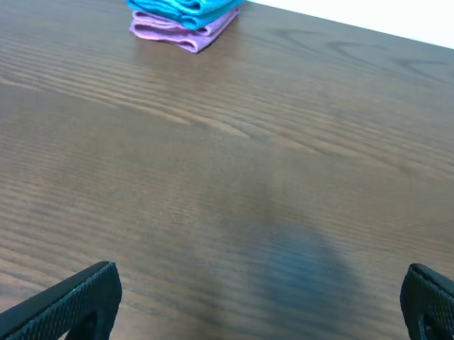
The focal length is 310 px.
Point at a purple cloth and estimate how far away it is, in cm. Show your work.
Location: (152, 27)
Edge pixels: (134, 33), (223, 29)
Size in pixels = √((223 - 134)² + (33 - 29)²) = 89 px
Real size ≈ 12.3 cm
Distance from the camera = focal length × real size / size in pixels = 310 × 12.3 / 89 = 42.8 cm
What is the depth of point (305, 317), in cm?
21.1
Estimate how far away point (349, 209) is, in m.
0.279
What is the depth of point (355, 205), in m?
0.283
